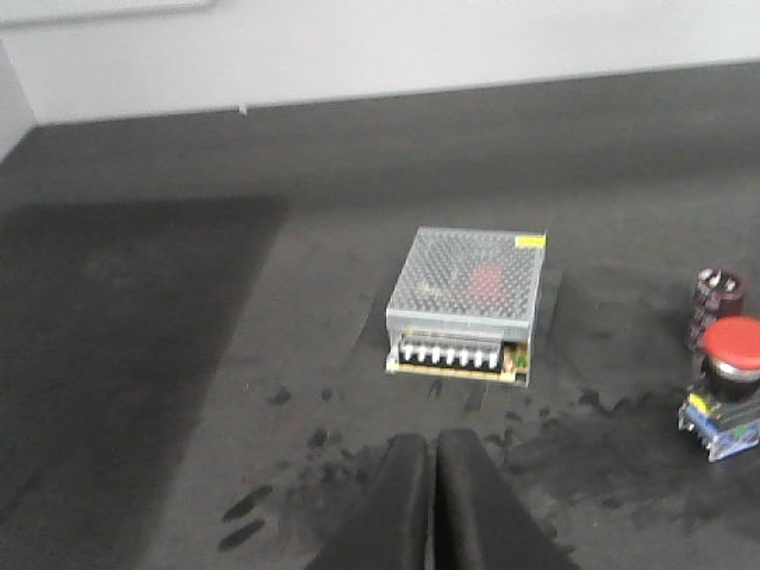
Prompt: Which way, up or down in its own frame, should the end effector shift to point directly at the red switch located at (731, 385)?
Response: The gripper should go down.

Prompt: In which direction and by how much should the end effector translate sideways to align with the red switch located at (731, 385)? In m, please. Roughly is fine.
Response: Around 0.16 m right.

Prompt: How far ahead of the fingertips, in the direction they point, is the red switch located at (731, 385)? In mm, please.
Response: Roughly 221 mm.

